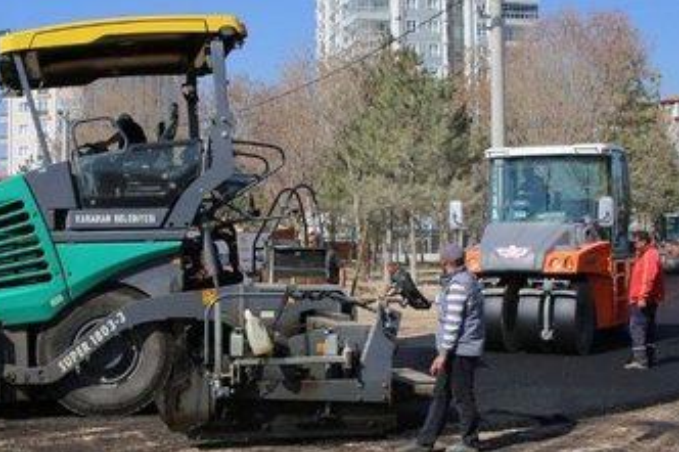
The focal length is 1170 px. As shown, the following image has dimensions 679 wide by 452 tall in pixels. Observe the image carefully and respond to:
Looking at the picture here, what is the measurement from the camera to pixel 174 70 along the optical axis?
9590mm

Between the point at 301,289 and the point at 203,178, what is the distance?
1.19 meters

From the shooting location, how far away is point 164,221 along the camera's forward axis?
882 cm

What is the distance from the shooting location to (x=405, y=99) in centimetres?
3821

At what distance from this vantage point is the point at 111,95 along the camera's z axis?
9.66m

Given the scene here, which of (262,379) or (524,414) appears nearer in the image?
(262,379)

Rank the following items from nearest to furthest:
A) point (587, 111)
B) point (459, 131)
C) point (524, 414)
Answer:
point (524, 414) < point (459, 131) < point (587, 111)

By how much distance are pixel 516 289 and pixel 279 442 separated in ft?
20.5

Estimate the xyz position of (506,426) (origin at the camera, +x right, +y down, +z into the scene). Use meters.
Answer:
(1.27, 1.53, 8.97)

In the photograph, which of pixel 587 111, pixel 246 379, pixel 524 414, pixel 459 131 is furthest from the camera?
pixel 587 111

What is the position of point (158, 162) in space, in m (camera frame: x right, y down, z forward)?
(-1.38, -0.48, 8.95)

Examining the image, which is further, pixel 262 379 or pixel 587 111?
pixel 587 111

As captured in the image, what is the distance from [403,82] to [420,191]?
372 centimetres

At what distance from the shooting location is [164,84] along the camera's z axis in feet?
32.1

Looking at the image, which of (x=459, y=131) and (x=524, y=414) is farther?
(x=459, y=131)

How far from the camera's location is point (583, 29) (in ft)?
167

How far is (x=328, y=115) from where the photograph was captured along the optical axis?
4400 cm

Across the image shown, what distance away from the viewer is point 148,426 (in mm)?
8746

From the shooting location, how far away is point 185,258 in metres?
8.86

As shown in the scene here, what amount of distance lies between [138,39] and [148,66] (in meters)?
0.57

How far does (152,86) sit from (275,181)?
29.1 m

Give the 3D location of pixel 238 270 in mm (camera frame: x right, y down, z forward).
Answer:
(-790, 351, 9150)

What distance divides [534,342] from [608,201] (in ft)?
6.20
